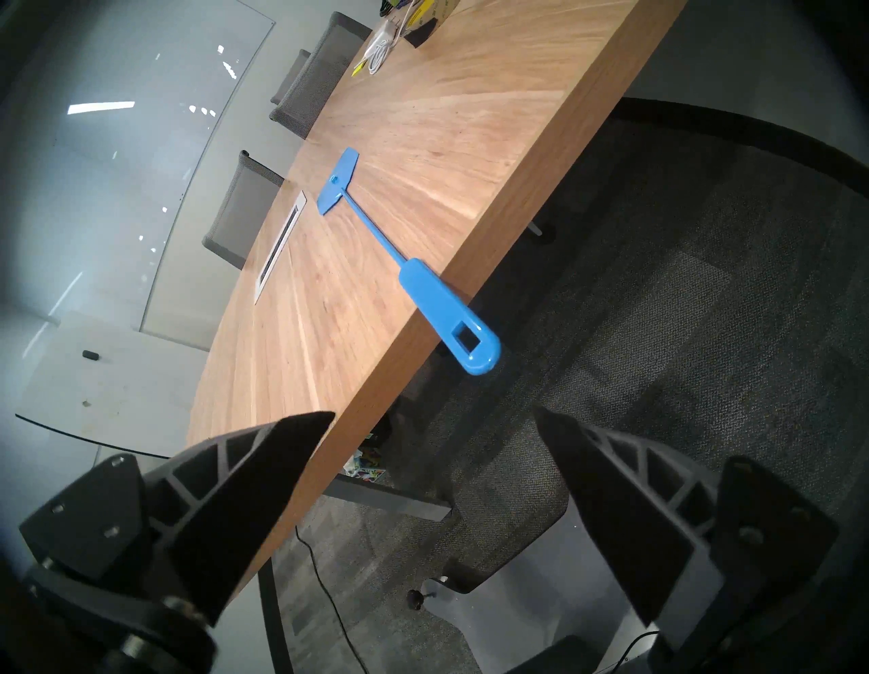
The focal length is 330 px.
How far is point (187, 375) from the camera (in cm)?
250.4
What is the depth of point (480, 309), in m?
1.222
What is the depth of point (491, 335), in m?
0.149
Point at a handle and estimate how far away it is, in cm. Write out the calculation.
Location: (448, 314)
Edges: (434, 327), (463, 303)
Apparent size = √((463 - 434)² + (327 - 303)²) = 38 px
Actual size ≈ 2.1 cm
Distance from the camera = focal length · actual size / apparent size = 330 · 2.1 / 38 = 18.2 cm
